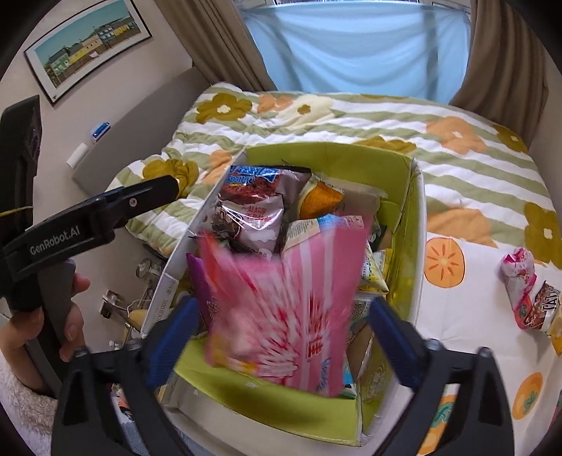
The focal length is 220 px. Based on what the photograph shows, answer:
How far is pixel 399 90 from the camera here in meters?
0.880

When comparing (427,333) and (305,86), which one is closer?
(427,333)

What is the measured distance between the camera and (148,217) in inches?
27.54

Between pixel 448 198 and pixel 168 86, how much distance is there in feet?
4.688

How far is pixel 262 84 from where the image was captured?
1.102 meters

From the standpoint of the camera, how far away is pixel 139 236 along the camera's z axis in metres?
0.712

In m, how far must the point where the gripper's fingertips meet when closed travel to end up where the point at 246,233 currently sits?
0.096

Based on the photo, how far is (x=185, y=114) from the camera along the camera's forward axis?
100.8cm

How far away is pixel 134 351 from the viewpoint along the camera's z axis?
6.2 centimetres

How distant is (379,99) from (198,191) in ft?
2.875

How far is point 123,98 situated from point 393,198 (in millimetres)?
1271

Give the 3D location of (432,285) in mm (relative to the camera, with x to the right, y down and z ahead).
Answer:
(202, 62, 228)

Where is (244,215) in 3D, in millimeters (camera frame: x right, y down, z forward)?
(-36, -23, 214)

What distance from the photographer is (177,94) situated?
94.7 centimetres

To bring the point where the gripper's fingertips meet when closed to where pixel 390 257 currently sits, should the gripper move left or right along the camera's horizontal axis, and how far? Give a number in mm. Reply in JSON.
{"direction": "right", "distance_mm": 132}

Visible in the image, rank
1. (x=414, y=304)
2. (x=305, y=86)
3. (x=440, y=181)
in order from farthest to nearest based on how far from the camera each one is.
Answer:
1. (x=305, y=86)
2. (x=440, y=181)
3. (x=414, y=304)

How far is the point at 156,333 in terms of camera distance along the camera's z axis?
0.250 feet

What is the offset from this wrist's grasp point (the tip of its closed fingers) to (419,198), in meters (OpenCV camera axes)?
(0.132, -0.076, 0.044)

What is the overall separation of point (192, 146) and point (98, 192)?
1.654 ft

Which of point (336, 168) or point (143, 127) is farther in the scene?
point (143, 127)

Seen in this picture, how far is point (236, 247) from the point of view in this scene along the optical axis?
21.3cm

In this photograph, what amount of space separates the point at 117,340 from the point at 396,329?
4.682 feet

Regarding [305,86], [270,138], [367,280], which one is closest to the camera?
[367,280]

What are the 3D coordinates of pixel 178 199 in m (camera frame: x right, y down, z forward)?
(-0.394, -0.153, 0.761)

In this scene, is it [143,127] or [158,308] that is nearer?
[158,308]

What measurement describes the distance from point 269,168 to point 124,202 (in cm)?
16.0

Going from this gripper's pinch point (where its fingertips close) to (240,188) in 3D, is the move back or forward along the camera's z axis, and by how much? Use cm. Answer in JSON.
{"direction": "forward", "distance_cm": 10.0}
